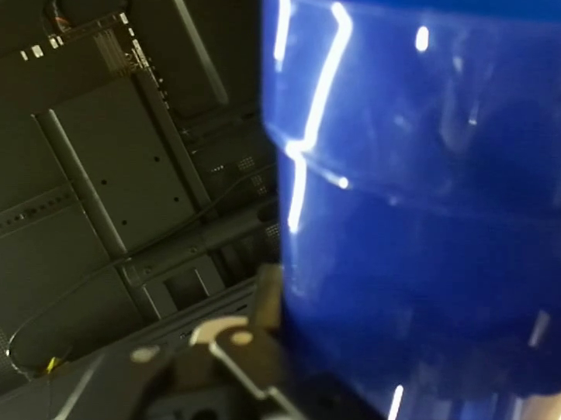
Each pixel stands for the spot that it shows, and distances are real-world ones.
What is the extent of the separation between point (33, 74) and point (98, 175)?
19.6 cm

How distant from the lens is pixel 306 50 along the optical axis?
0.090 metres

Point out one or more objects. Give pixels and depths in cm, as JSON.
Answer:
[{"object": "dark blue cup", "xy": [479, 142], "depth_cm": 8.1}]

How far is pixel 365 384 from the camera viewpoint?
0.119 m

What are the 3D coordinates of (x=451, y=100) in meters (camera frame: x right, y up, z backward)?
(0.024, 0.016, -0.079)

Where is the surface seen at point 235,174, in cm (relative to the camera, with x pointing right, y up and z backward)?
(-8.2, 6.5, -105.8)

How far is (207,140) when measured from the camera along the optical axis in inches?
41.19

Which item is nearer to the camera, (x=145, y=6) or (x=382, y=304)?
(x=382, y=304)

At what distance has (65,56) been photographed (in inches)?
39.19

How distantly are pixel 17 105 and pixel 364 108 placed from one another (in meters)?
1.024

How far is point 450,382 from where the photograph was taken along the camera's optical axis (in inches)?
4.40

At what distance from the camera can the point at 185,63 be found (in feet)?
3.380

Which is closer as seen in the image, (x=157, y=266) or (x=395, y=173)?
(x=395, y=173)

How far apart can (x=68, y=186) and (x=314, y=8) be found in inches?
39.33

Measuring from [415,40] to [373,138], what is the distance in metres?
0.016

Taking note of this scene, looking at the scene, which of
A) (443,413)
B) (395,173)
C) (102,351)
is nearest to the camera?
(395,173)

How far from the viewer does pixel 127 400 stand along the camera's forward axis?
0.315 feet

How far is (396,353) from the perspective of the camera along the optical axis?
0.111 meters
